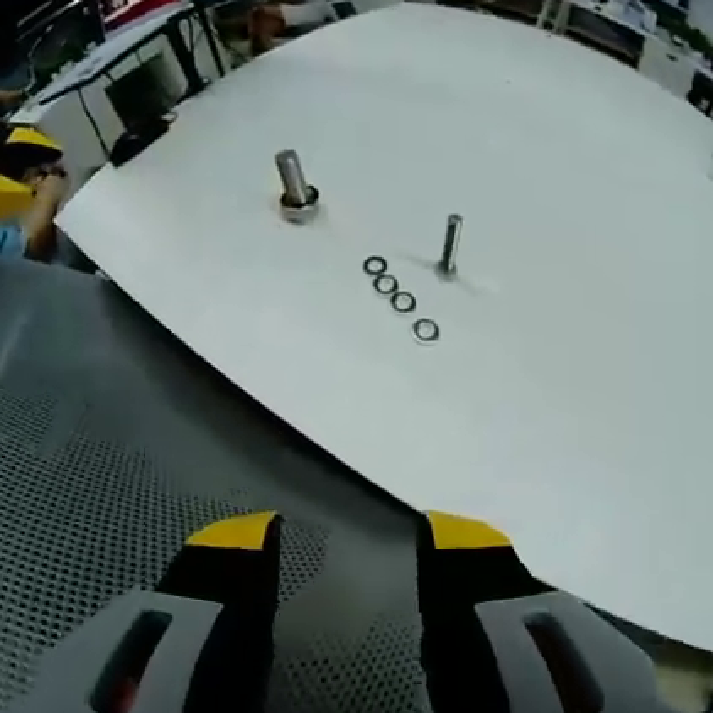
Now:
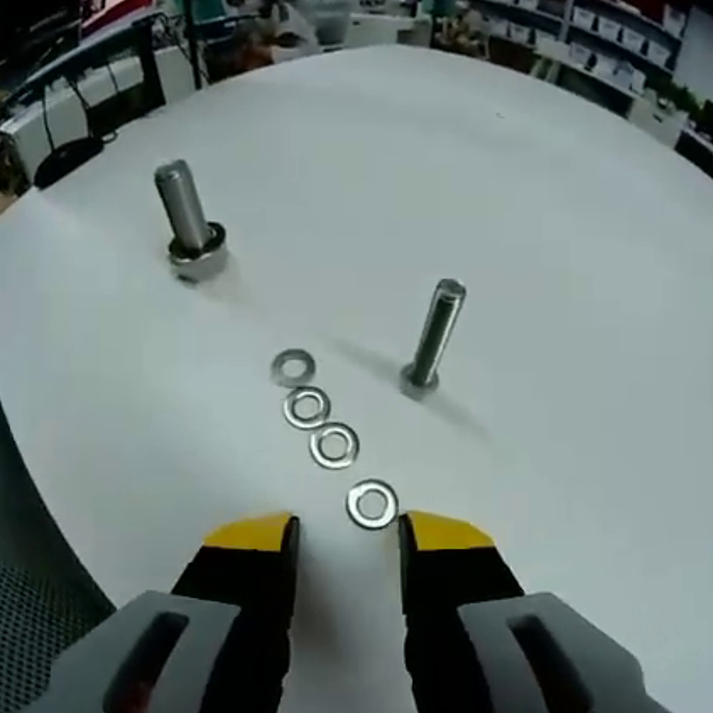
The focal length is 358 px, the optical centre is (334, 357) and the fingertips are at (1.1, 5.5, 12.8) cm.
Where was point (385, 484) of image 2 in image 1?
[433, 322]
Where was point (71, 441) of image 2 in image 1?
[234, 327]
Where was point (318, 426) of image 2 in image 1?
[391, 294]
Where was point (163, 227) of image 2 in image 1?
[274, 188]
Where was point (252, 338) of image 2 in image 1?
[345, 251]
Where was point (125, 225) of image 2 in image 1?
[226, 187]
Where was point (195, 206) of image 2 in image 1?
[300, 177]
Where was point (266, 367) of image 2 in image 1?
[358, 266]
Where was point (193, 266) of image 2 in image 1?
[300, 213]
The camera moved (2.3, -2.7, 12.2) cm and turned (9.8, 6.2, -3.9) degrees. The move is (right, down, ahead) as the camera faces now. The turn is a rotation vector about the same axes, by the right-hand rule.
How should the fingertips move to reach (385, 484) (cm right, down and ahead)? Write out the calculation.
Match in image 1: (433, 322)
Lens distortion: too large to triangulate
Depth ≈ 13.0 cm
Right of the camera ≈ 2.0 cm
Down from the camera ≈ 4.9 cm
Offset = (right, down, depth) - fingertips = (2.0, 4.9, 13.0) - (1.1, 5.5, 12.8) = (0.9, -0.6, 0.2) cm
Would the fingertips close on that exact spot? yes
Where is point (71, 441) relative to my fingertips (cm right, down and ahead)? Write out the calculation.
Match in image 1: (234, 327)
Lens distortion: too large to triangulate
Depth ≈ 14.0 cm
Right of the camera ≈ -13.1 cm
Down from the camera ≈ 4.2 cm
Offset = (right, down, depth) - fingertips = (-13.1, 4.2, 14.0) - (1.1, 5.5, 12.8) = (-14.2, -1.3, 1.2) cm
Would the fingertips close on that exact spot? no
